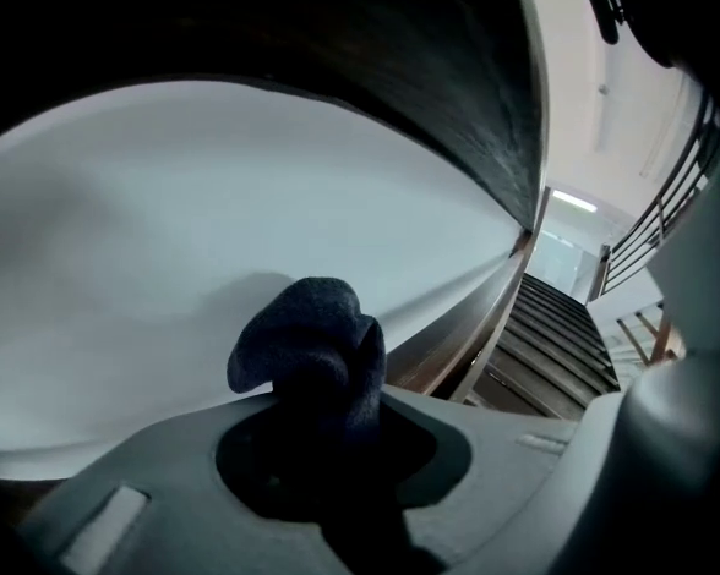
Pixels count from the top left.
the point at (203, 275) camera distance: 3.4 inches
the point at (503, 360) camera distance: 35.2 inches
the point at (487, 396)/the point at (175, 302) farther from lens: the point at (487, 396)
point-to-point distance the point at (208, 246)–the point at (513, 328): 65.8 inches
